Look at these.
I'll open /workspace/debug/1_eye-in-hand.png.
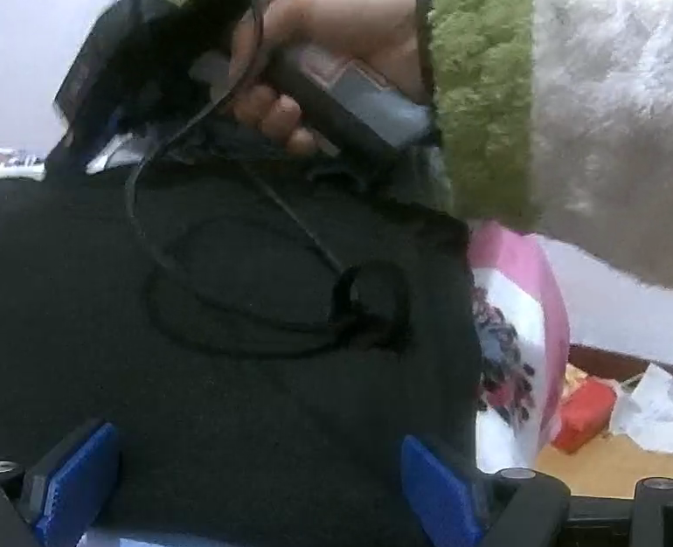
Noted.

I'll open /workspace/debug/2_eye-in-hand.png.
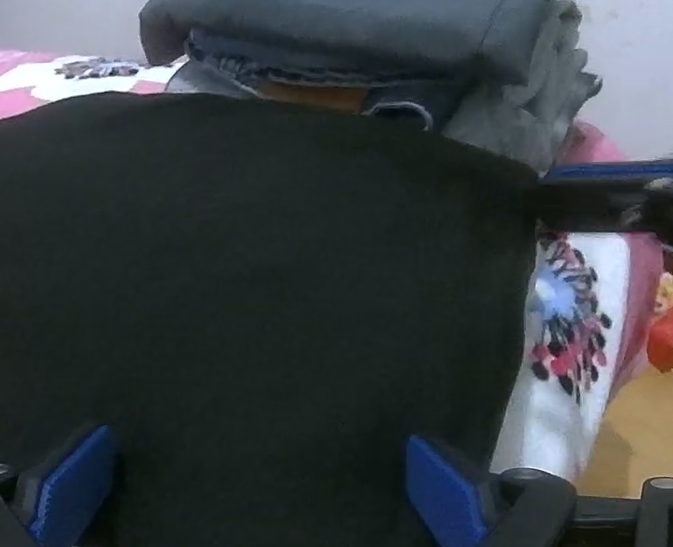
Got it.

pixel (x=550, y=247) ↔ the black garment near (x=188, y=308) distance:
0.256 m
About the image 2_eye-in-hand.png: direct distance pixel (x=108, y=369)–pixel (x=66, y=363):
0.013 m
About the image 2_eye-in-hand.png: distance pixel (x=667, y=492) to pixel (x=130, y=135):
0.259 m
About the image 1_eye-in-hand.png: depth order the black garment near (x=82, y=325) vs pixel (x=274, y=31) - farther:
pixel (x=274, y=31)
